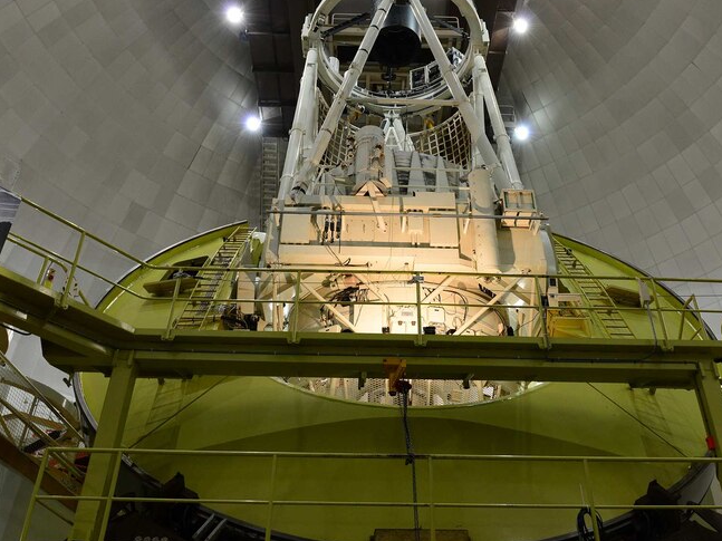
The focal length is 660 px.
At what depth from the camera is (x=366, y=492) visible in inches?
350

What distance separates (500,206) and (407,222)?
1.82 meters

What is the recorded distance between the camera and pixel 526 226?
11.4m

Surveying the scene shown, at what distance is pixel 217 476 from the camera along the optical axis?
30.3ft

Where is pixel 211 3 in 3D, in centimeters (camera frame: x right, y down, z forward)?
(-551, -985, 2444)

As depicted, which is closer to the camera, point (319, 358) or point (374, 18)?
point (319, 358)

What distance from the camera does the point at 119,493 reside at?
9.31m

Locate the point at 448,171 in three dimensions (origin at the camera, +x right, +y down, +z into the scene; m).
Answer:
(1.91, -2.17, 14.32)

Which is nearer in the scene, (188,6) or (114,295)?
(114,295)

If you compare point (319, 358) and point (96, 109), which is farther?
point (96, 109)

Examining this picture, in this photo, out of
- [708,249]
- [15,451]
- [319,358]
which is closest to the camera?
[319,358]

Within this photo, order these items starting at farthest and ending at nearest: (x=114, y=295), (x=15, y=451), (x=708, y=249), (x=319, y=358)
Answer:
(x=708, y=249), (x=114, y=295), (x=15, y=451), (x=319, y=358)

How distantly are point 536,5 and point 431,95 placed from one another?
9.42m

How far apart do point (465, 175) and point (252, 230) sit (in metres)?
5.02

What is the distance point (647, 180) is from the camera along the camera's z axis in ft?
72.7

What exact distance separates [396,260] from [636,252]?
550 inches

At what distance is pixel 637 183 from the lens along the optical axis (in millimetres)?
22368

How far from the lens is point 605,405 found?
10530mm

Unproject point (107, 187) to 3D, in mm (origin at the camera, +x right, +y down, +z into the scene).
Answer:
(-8368, -2738, 22154)

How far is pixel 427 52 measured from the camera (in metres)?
22.8

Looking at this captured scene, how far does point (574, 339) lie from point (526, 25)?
62.1 ft

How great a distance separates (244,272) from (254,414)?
270cm

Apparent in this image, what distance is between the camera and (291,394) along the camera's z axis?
10225 mm
